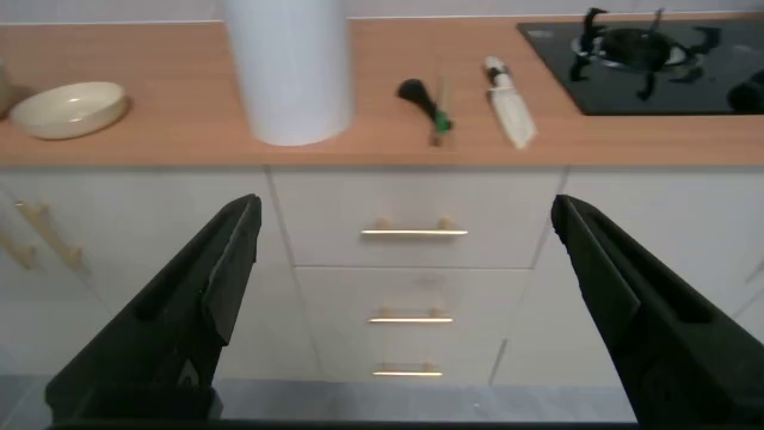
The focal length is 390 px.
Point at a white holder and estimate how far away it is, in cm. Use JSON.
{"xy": [290, 72], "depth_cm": 41.4}
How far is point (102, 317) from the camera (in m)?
0.820
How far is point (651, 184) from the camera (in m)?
0.493
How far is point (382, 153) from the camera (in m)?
0.463
